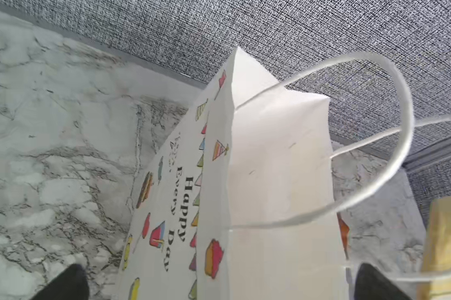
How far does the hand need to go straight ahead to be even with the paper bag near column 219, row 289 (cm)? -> 3.0 centimetres
